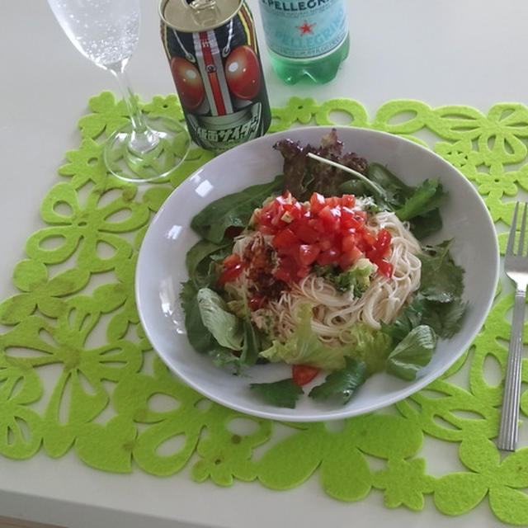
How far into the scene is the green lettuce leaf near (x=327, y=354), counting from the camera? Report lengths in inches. ~27.8 in.
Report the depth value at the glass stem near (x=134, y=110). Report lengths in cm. ~87.2 cm.
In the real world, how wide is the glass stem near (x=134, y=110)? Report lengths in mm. ~10 mm.
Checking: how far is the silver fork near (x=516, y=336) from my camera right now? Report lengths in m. ~0.708 m.
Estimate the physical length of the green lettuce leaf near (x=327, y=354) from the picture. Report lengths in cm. ~8.1 cm.
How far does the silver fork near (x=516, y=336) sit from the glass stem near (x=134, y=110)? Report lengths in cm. ~35.4 cm.
